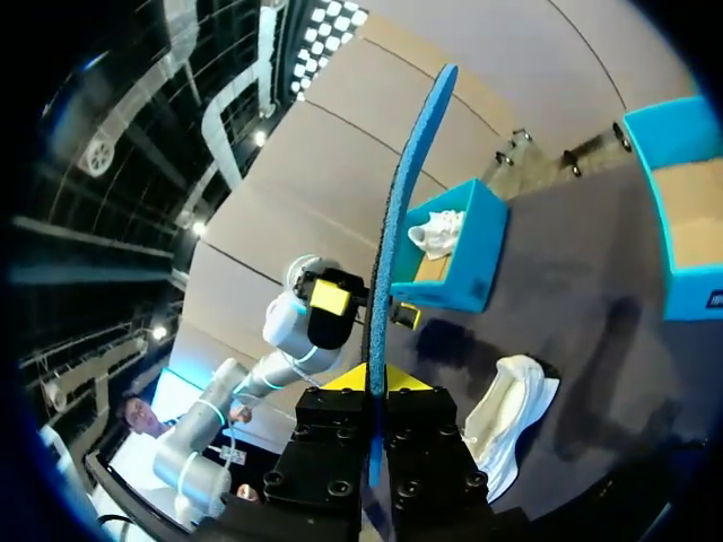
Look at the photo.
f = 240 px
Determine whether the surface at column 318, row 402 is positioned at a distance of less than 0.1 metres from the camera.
Yep.
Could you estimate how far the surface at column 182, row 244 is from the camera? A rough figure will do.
4.61 metres.
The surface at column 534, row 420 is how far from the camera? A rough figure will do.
0.27 metres.
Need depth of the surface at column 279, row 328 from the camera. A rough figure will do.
0.36 metres.
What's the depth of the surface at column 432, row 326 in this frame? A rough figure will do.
0.65 metres.
